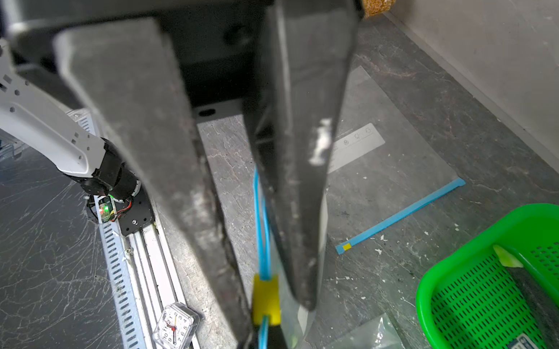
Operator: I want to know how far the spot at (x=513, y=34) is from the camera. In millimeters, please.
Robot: Approximately 473mm.
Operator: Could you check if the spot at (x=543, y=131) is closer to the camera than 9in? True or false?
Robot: false
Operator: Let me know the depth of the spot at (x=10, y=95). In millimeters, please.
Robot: 266mm from the camera.
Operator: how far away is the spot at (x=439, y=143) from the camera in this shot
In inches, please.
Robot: The spot at (x=439, y=143) sits about 20.1in away.
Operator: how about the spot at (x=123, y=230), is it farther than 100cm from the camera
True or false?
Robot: false
